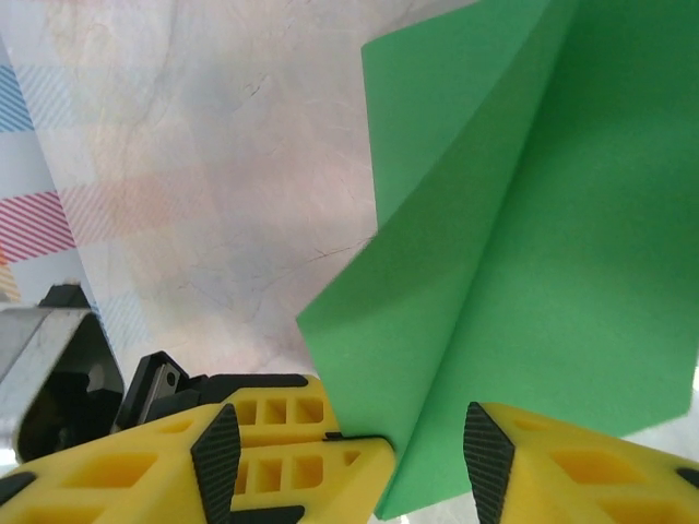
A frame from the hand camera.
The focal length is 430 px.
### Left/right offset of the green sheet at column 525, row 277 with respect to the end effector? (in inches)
2.0 inches to the right

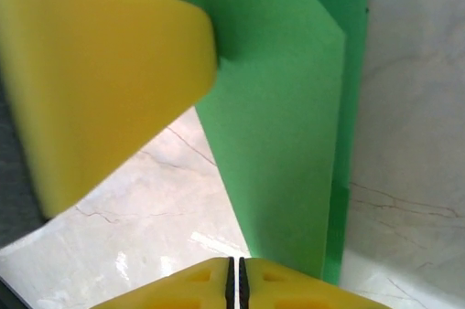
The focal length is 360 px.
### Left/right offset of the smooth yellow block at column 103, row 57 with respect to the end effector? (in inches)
0.7 inches to the left

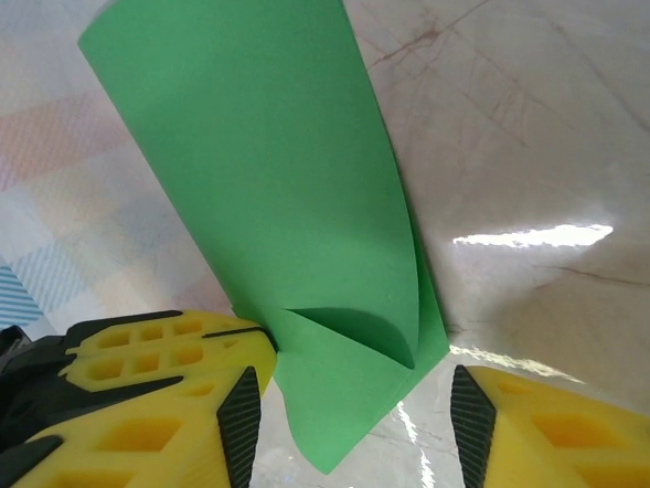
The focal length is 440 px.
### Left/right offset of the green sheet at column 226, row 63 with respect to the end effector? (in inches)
1.2 inches to the left

